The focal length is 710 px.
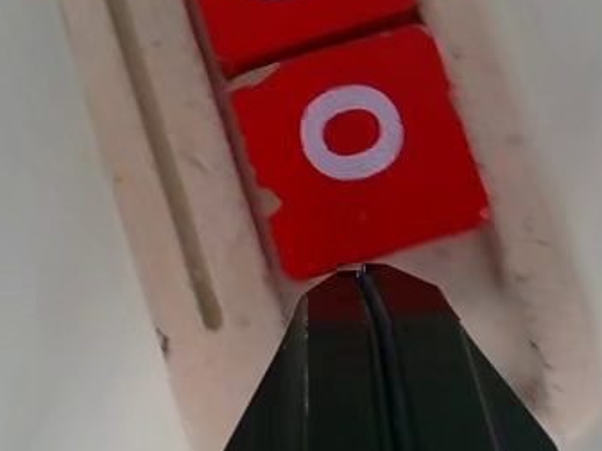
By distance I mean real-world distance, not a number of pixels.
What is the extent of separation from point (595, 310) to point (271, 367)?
0.07 m

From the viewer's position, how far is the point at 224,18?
106 mm

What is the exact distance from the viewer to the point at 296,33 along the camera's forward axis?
10.5 centimetres

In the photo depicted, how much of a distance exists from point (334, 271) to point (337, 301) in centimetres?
1.6

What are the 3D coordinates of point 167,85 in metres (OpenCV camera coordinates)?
(-0.020, -0.021, 0.108)

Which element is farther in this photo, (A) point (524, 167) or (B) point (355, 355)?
(A) point (524, 167)

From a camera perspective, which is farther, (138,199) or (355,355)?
(138,199)

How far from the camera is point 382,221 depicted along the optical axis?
0.329ft

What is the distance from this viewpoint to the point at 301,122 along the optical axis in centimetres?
10.3

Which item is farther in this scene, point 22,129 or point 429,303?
point 22,129

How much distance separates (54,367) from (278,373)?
2.50 inches

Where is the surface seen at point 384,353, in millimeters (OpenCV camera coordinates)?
(8, 13, 71)

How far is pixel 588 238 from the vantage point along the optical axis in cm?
11.8

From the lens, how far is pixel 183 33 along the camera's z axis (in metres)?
0.11

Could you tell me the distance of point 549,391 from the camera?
0.341ft

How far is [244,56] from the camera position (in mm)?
105

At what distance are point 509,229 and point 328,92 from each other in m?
0.03

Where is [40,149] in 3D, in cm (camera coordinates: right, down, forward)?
(-4.5, -1.3, 12.4)

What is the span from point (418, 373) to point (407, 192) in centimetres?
3.7

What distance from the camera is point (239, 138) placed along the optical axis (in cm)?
10.7
